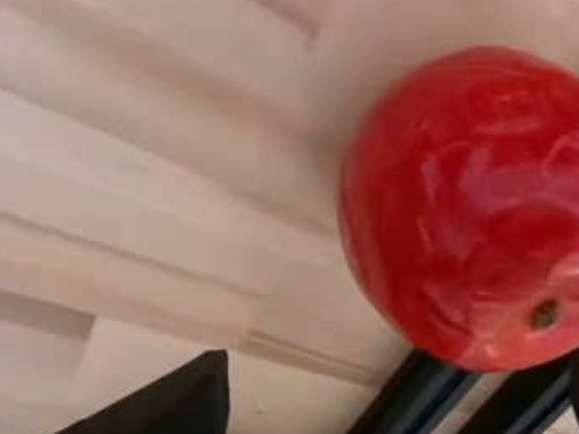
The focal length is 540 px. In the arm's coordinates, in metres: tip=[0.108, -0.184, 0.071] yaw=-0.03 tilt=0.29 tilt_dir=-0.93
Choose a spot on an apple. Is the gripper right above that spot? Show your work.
Apple: at (498, 207)
Spot straight below the gripper: (383, 300)
Offset right in the image ≈ 0.022 m
Offset up in the image ≈ 0.027 m
Image right, in the arm's axes = (cos(yaw), sin(yaw)) = (cos(-0.03), sin(-0.03)) = (1.000, -0.030)
Image up, in the arm's axes = (-sin(yaw), cos(yaw)) = (0.030, 1.000)
Move = offset right · image right + offset up · image up = 0.022 · (1.000, -0.030) + 0.027 · (0.030, 1.000) = (0.023, 0.026) m
Target = tip + move = (0.108, -0.184) + (0.023, 0.026) = (0.131, -0.158) m
Length of the move = √(0.023² + 0.026²) = 0.035 m
Lined up (within 0.02 m)? 0.035 ≥ 0.02, so no
